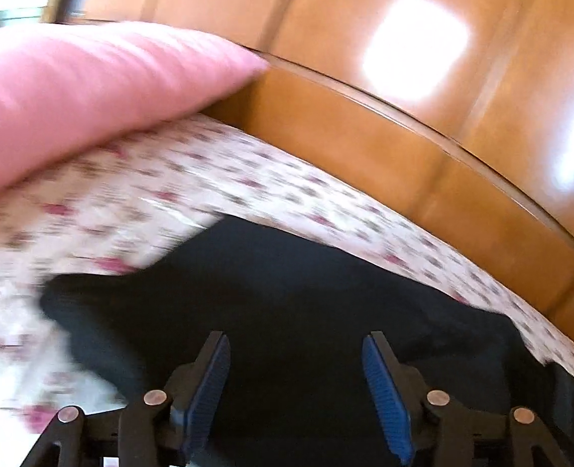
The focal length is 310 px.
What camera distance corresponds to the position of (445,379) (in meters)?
0.188

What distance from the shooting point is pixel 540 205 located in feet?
1.308

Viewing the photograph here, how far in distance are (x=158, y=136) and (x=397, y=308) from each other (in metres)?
0.364

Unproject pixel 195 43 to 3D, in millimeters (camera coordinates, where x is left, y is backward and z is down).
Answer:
(141, -389, -289)

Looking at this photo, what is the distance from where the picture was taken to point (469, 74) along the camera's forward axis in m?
0.385

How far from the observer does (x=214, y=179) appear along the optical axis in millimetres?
344

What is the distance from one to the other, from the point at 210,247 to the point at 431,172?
15.58 inches

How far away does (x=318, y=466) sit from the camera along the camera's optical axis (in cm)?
11.9

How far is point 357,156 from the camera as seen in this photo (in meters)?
0.502

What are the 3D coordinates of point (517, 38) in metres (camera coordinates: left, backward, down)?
(-0.370, -0.318, -0.326)

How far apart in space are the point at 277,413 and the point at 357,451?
49mm

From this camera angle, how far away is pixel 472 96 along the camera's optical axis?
1.306 feet

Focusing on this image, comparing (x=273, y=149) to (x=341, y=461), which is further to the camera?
(x=273, y=149)

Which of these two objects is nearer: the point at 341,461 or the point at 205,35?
the point at 341,461

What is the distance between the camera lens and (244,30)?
50.9cm

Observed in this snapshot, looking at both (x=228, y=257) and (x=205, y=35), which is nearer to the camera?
(x=228, y=257)

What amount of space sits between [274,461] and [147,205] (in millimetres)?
231

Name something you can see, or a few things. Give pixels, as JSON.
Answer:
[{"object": "pink pillow", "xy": [26, 103]}]
